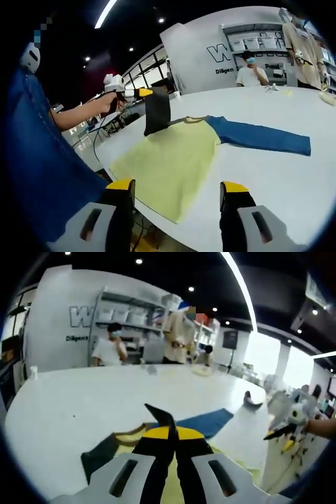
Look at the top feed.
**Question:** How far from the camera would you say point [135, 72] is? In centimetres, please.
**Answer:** 440.4

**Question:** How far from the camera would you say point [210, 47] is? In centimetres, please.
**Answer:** 207.6

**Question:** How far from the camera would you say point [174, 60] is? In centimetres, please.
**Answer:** 264.3

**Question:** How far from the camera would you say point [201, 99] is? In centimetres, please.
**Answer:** 89.1

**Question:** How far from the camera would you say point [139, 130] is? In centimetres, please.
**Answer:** 68.2

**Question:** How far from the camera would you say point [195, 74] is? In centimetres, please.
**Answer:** 266.3

